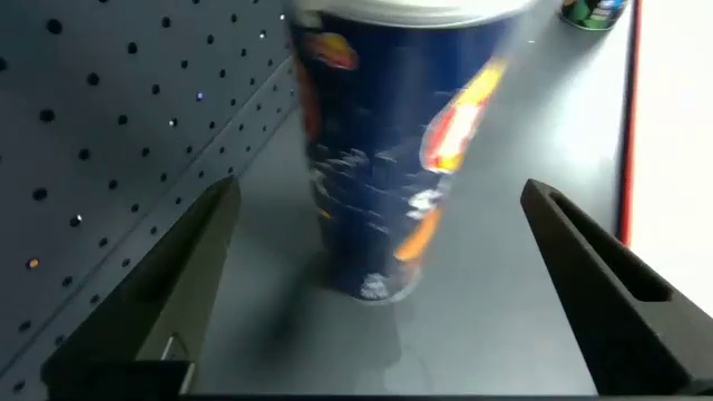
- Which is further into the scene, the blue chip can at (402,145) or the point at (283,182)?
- The point at (283,182).
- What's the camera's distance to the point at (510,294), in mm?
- 248 millimeters.
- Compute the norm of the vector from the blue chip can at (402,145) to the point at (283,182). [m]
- 0.206 meters.
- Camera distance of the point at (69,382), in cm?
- 6.1 centimeters.
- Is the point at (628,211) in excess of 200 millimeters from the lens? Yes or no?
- Yes.
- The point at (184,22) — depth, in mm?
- 210 millimeters.
